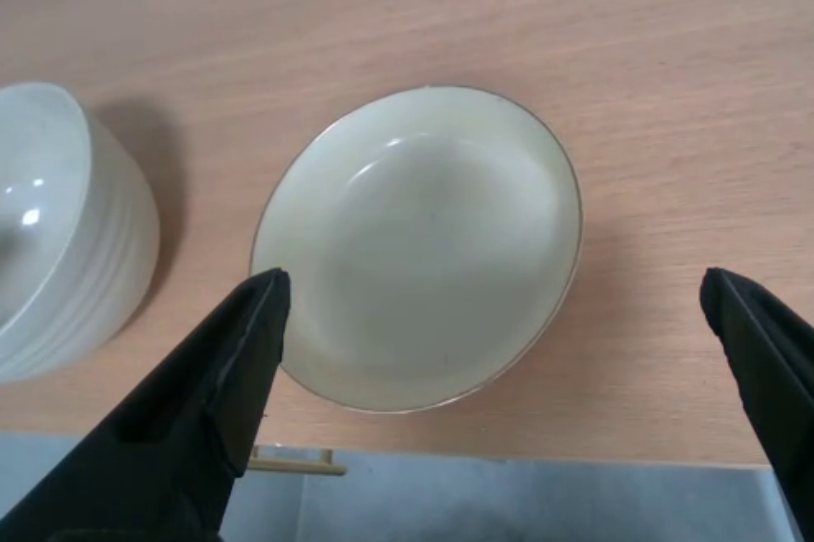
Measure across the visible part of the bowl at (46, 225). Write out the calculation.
True span: about 13.9 cm
Edge pixels: (46, 83), (46, 371)
Apparent span = 371 - 83 = 288 px
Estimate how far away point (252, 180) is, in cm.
31.4
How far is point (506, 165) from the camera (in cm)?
25.9
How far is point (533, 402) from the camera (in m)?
0.221
